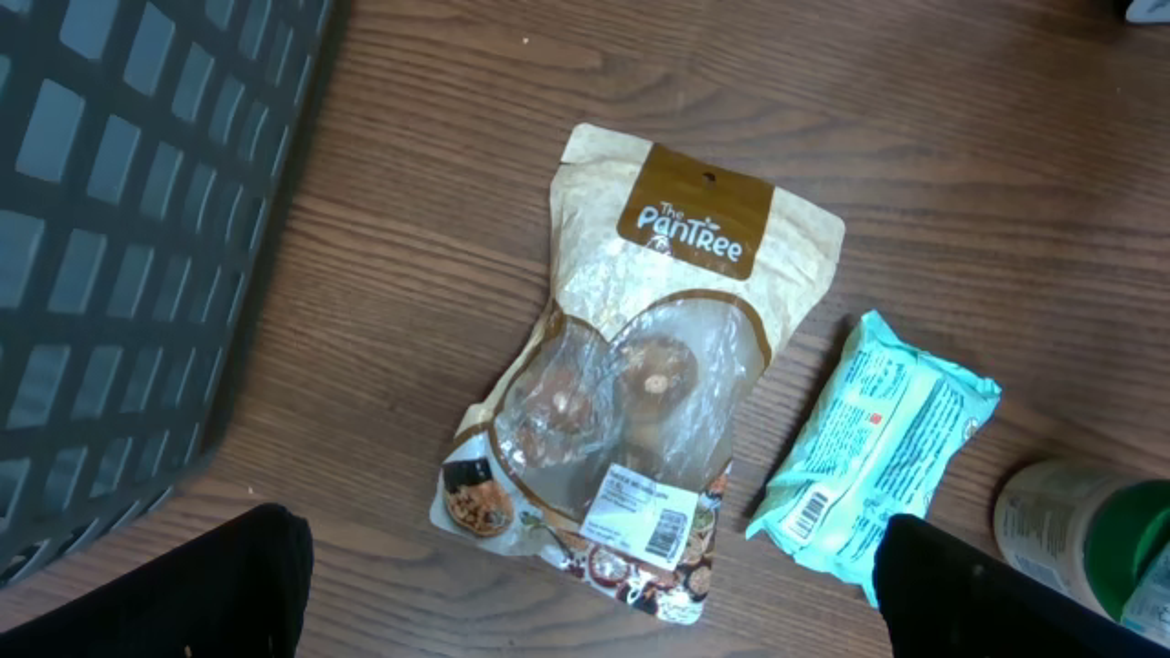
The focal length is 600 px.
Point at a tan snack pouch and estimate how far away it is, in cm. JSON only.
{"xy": [582, 474], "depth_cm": 28.4}
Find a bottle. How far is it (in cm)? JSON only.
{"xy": [1083, 514], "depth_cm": 25.6}
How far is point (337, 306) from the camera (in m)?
0.321
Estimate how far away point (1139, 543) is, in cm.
22.7
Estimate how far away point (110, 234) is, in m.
0.184
